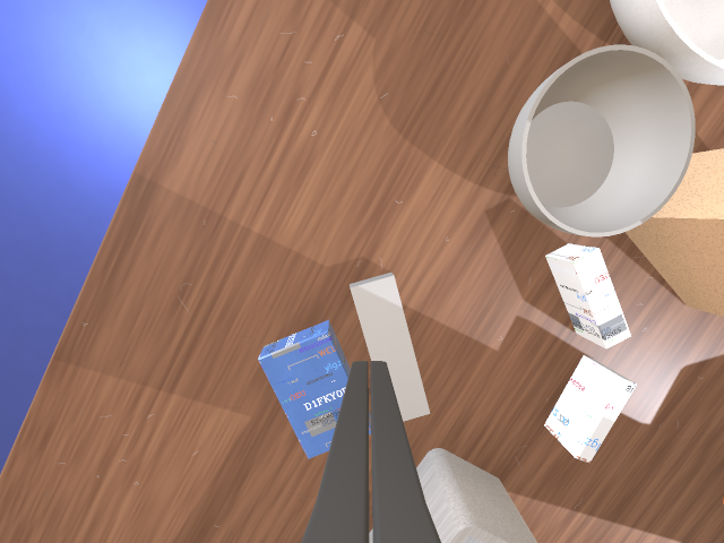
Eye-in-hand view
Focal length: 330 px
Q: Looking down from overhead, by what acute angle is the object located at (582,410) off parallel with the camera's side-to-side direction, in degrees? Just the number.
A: 67
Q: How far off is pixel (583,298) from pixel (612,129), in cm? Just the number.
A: 9
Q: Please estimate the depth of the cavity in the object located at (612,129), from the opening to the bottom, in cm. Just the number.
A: 3
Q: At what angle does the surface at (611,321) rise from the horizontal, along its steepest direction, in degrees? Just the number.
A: 0
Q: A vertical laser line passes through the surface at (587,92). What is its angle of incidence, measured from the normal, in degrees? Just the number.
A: 47
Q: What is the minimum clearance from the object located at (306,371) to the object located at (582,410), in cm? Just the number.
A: 11
